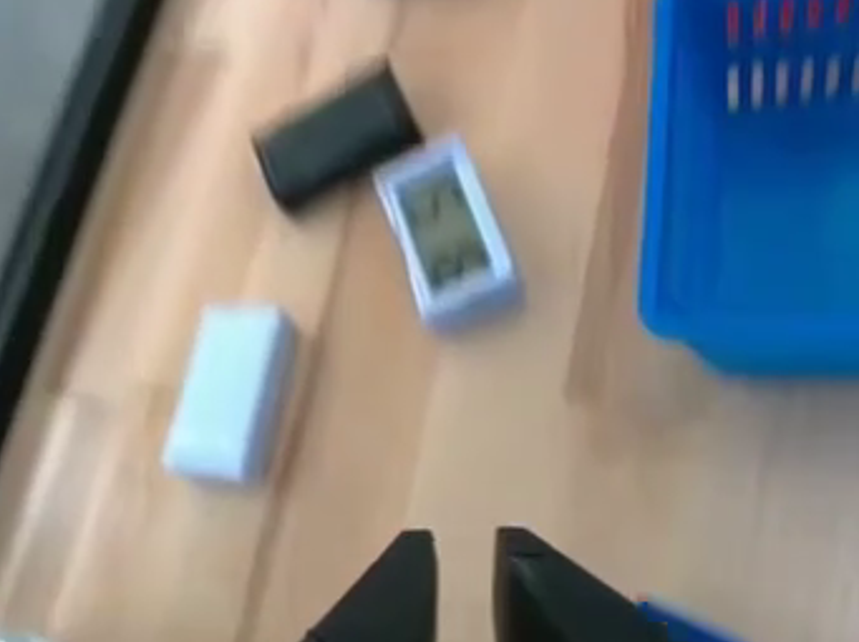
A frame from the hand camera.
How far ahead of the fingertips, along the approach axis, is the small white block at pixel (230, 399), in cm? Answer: about 18.3 cm
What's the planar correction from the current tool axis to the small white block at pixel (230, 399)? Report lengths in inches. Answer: left by 2.7 in, then down by 1.5 in
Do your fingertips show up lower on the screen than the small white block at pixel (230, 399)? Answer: yes
